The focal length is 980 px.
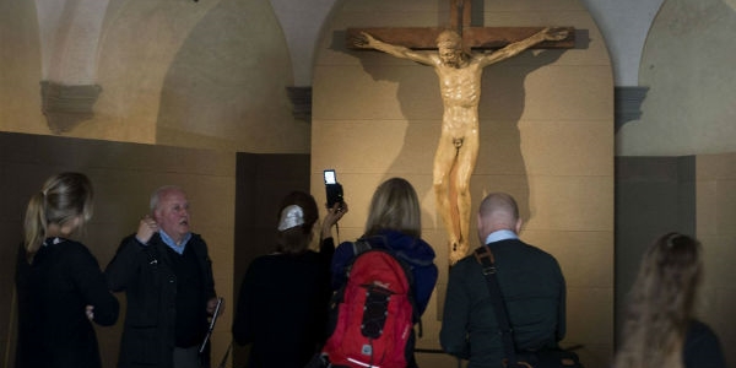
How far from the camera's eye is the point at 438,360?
24.1ft

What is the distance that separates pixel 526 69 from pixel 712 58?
1501 millimetres

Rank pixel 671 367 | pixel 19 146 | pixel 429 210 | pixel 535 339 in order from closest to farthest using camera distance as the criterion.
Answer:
pixel 671 367 < pixel 535 339 < pixel 19 146 < pixel 429 210

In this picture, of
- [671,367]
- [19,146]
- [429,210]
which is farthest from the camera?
[429,210]

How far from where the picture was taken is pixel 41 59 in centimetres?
756

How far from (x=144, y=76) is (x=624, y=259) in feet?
13.7

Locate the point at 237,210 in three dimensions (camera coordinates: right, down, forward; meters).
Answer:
(-1.06, 0.21, 7.90)

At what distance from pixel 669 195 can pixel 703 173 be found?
0.35 m

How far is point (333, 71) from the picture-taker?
25.5ft

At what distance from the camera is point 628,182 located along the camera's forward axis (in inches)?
309

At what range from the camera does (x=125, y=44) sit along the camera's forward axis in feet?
25.9

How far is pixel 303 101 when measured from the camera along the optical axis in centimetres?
809

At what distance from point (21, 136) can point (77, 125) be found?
116 centimetres

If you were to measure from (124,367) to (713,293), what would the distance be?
515 cm

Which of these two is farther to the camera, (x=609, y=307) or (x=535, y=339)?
(x=609, y=307)

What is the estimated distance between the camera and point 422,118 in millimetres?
7719

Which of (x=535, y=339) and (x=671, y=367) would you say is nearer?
(x=671, y=367)

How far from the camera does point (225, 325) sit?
7.80 m

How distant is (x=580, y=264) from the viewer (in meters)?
7.55

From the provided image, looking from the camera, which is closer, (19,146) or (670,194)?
(19,146)

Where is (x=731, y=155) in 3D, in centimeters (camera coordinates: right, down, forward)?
(272, -22, 732)

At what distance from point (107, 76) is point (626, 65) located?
4.15 m

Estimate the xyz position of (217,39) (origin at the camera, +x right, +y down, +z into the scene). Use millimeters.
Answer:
(-1275, -1223, 8289)
